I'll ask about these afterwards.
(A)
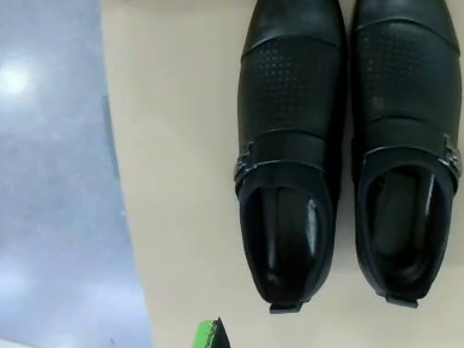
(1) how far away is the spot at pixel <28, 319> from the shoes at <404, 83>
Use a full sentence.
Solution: The vector from the shoes at <404, 83> to the spot at pixel <28, 319> has a length of 208.7 centimeters.
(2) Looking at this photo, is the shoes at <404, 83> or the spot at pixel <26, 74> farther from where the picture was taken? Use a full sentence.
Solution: Of the shoes at <404, 83> and the spot at pixel <26, 74>, the one farther from the camera is the spot at pixel <26, 74>.
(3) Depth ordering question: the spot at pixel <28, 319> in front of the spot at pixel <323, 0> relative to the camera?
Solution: No.
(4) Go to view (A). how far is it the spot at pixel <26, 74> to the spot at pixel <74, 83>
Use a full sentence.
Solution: The direct distance between the spot at pixel <26, 74> and the spot at pixel <74, 83> works out to 22.1 centimeters.
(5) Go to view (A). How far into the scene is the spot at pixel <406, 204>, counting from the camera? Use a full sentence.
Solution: The spot at pixel <406, 204> appears at a camera distance of 29.2 centimeters.
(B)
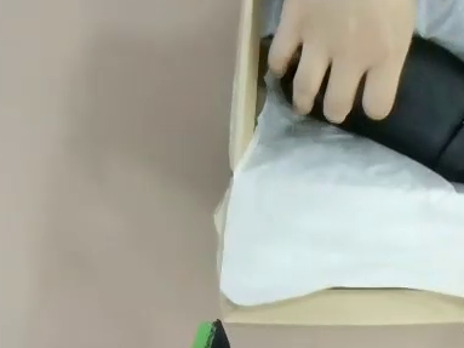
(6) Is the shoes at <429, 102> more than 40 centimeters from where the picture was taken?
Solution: No.
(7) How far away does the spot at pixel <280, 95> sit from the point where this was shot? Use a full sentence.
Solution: The distance from the camera to the spot at pixel <280, 95> is 34.9 centimeters.
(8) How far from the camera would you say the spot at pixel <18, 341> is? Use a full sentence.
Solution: Seen from the camera, the spot at pixel <18, 341> lies at a depth of 54.5 centimeters.
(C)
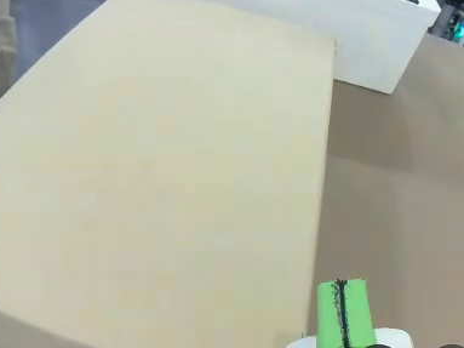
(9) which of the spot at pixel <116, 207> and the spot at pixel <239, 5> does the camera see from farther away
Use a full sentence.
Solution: Between the spot at pixel <116, 207> and the spot at pixel <239, 5>, the greater distance from the camera belongs to the spot at pixel <239, 5>.
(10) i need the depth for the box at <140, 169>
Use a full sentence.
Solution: From where the picture was taken, the box at <140, 169> is about 24.4 centimeters away.
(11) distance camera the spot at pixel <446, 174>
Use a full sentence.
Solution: The spot at pixel <446, 174> sits 48.2 centimeters from the camera.
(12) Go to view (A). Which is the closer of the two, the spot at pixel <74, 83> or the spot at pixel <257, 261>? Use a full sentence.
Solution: When the spot at pixel <74, 83> and the spot at pixel <257, 261> are compared by distance to the camera, the closer is the spot at pixel <257, 261>.
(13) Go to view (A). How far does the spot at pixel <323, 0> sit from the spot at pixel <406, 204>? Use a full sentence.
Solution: As the crow flies, the spot at pixel <406, 204> to the spot at pixel <323, 0> is 16.4 centimeters.
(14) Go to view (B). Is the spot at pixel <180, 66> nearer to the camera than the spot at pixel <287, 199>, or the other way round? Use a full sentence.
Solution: Of the two, the spot at pixel <287, 199> and the spot at pixel <180, 66>, the one nearest the camera is the spot at pixel <287, 199>.
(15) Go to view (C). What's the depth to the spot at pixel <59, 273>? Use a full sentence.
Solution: The spot at pixel <59, 273> has a depth from the camera of 19.0 centimeters.
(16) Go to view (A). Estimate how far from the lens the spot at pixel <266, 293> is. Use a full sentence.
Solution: Along the camera's viewing axis, the spot at pixel <266, 293> is 32.3 centimeters out.
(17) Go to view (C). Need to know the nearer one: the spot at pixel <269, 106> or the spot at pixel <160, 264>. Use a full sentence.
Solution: Depth-wise, of the spot at pixel <269, 106> and the spot at pixel <160, 264>, the nearer is the spot at pixel <160, 264>.
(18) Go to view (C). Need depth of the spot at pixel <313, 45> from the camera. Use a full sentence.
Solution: The spot at pixel <313, 45> sits 38.1 centimeters from the camera.
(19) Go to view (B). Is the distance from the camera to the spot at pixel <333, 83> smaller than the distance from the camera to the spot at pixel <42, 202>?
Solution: Yes.
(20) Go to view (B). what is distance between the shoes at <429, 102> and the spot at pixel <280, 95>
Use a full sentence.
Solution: The Euclidean distance from the shoes at <429, 102> to the spot at pixel <280, 95> measures 11.8 centimeters.
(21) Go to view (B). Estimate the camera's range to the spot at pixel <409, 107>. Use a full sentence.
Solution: The camera is separated from the spot at pixel <409, 107> by 31.8 centimeters.
